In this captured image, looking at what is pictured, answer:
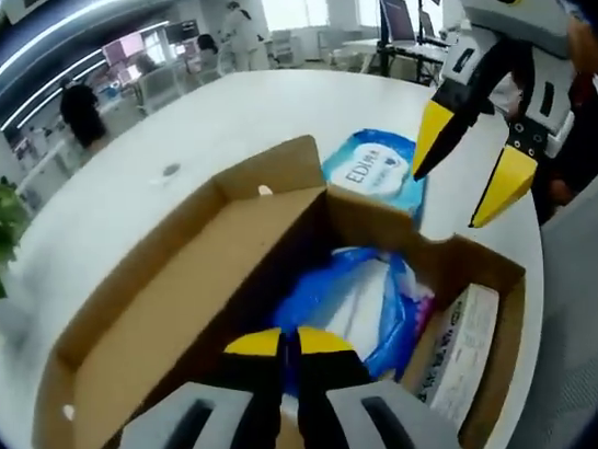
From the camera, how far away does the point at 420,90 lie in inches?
21.25

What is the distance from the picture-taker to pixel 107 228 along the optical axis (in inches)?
11.61

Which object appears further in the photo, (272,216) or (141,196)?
(141,196)

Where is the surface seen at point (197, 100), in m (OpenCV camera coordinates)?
(-0.360, -0.450, 0.690)

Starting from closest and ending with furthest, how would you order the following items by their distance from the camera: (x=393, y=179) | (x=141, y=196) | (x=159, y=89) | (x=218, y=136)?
(x=393, y=179), (x=141, y=196), (x=218, y=136), (x=159, y=89)

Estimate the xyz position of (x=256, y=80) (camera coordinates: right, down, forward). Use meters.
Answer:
(-0.153, -0.540, 0.737)

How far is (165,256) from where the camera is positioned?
0.711 feet

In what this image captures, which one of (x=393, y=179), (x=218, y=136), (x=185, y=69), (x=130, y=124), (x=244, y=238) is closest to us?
(x=244, y=238)

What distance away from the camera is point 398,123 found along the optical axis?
1.283 ft

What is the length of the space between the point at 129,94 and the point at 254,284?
3049 millimetres

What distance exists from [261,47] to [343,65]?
188.9 centimetres

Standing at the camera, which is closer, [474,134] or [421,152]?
[421,152]

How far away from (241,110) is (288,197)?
458 mm

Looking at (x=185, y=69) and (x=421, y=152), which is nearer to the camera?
(x=421, y=152)

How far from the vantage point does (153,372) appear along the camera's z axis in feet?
0.274

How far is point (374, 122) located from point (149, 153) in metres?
0.504

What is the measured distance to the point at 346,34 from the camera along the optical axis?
10.701ft

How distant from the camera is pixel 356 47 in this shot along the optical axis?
170.2 centimetres

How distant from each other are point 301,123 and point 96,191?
1.651ft

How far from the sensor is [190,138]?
1.491 ft

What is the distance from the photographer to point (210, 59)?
2381 millimetres

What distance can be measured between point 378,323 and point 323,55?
510.4 cm

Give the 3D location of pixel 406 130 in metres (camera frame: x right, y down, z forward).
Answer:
(0.201, -0.173, 0.370)
